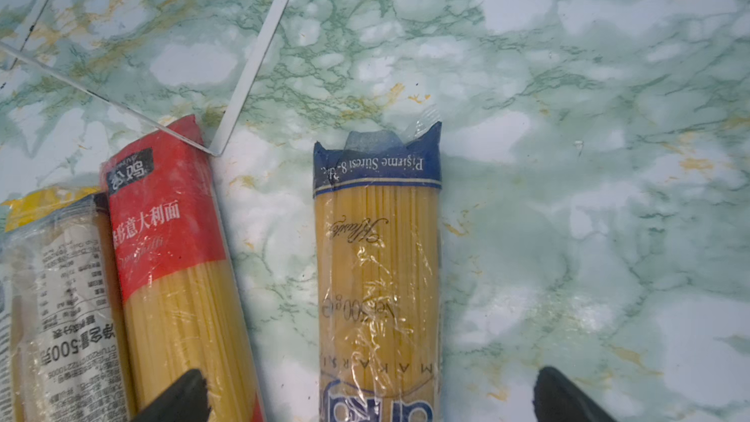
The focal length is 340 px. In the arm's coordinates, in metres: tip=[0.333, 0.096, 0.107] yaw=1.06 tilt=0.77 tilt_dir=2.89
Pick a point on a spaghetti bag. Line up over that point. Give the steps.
Spaghetti bag: at (377, 180)
Where the gripper would land: (398, 351)
Offset right in the image ≈ -0.007 m
Offset up in the image ≈ 0.076 m
Image right, in the arm's axes = (cos(yaw), sin(yaw)) = (cos(1.06), sin(1.06)) = (0.489, 0.872)
Image up, in the arm's axes = (-sin(yaw), cos(yaw)) = (-0.872, 0.489)
Move = offset right × image right + offset up × image up = -0.007 × (0.489, 0.872) + 0.076 × (-0.872, 0.489) = (-0.070, 0.031) m
New position = tip + move = (0.333, 0.096) + (-0.070, 0.031) = (0.263, 0.127) m
Distance to move = √((-0.070)² + 0.031²) = 0.077 m
Lined up before moving (within 0.02 m)? 0.077 ≥ 0.02, so no
